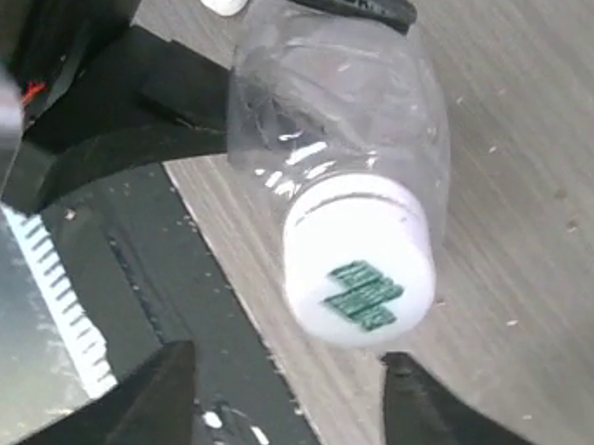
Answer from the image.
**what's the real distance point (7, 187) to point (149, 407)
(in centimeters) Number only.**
8.8

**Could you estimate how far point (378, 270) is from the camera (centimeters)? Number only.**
13.0

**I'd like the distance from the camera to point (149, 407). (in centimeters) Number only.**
10.4

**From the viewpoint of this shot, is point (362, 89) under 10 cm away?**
no

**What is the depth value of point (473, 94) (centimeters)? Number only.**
38.1

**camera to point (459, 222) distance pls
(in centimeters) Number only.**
37.3

